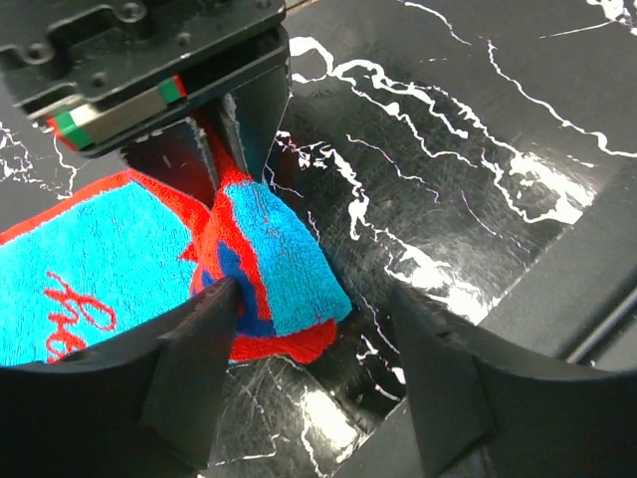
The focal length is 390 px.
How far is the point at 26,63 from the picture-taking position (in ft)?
0.256

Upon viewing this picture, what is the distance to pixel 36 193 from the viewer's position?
0.831 feet

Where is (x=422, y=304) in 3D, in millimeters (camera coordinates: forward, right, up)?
(122, 32, -19)

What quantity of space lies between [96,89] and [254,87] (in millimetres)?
42

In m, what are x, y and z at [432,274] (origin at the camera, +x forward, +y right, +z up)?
(0.186, 0.054, -0.015)

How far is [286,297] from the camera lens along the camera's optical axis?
0.484 ft

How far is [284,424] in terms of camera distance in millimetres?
191

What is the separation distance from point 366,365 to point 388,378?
0.46 inches

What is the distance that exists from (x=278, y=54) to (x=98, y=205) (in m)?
0.181

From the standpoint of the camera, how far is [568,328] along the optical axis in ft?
0.554

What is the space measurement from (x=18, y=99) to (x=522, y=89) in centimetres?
20.2

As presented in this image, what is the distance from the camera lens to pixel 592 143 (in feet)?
0.584

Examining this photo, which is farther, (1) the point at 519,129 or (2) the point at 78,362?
(1) the point at 519,129

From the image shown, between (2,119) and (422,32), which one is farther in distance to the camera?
(2,119)

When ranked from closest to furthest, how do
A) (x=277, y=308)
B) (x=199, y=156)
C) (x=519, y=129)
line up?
(x=199, y=156)
(x=277, y=308)
(x=519, y=129)

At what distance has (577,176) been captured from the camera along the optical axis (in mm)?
177

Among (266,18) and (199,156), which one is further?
(199,156)

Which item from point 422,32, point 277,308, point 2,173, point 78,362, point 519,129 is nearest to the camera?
point 78,362

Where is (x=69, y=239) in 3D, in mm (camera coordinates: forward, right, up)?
(230, -150, 2)

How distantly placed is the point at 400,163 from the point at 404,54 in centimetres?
6.2

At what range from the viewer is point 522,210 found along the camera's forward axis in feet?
0.593

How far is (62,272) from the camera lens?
22.7 cm

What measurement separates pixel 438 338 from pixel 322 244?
0.112 m
